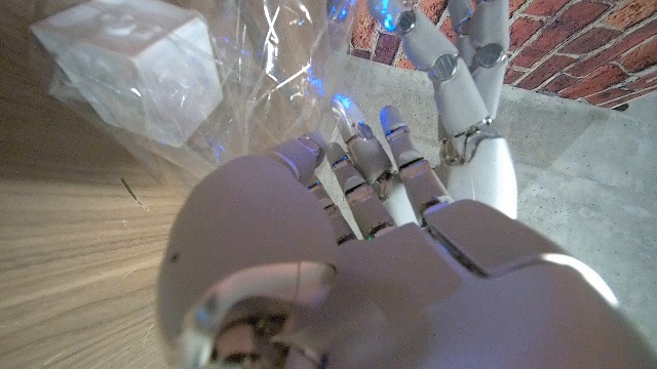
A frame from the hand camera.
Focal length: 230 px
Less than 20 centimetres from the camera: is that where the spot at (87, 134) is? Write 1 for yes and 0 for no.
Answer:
1
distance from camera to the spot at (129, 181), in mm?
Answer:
169 millimetres.
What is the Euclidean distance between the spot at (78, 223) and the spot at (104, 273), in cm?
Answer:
4.3 centimetres.
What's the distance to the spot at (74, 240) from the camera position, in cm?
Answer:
14.2 centimetres.
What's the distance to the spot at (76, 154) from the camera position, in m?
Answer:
0.133 metres.
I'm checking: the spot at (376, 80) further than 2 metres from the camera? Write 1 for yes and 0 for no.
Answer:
0
